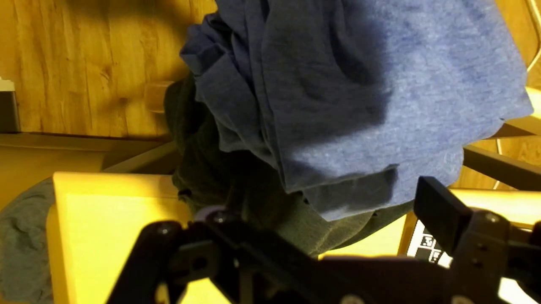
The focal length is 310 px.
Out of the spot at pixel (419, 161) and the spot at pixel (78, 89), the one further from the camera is the spot at pixel (78, 89).
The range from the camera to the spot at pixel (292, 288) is 76 mm.
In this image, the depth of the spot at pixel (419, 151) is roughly 187 mm.
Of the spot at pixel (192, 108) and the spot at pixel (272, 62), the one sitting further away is the spot at pixel (192, 108).
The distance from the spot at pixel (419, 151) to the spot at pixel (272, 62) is 103 mm.
